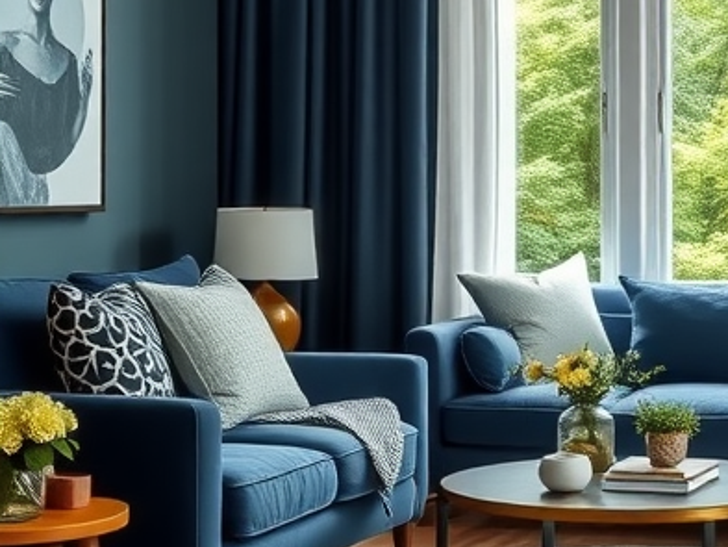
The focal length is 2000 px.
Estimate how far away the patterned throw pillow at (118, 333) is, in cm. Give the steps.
Edge pixels: (47, 339), (162, 340)
True size ≈ 29.5 cm
Size in the image = √((162 − 47)² + (340 − 339)²) = 115 px
Depth = focal length × true size ÷ size in the image = 2000 × 29.5 ÷ 115 = 513.0 cm
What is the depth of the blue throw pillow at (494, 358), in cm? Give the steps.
Edge pixels: (490, 325), (491, 394)
True size ≈ 22.8 cm
Size in the image = √((491 − 490)² + (394 − 325)²) = 69 px
Depth = focal length × true size ÷ size in the image = 2000 × 22.8 ÷ 69 = 660.9 cm
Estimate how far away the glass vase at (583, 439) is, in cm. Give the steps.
Edge pixels: (597, 406), (597, 475)
True size ≈ 17.2 cm
Size in the image = 475 − 406 = 69 px
Depth = focal length × true size ÷ size in the image = 2000 × 17.2 ÷ 69 = 498.6 cm
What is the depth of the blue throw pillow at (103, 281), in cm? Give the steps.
Edge pixels: (65, 279), (200, 270)
True size ≈ 40.2 cm
Size in the image = √((200 − 65)² + (279 − 270)²) = 135 px
Depth = focal length × true size ÷ size in the image = 2000 × 40.2 ÷ 135 = 595.6 cm
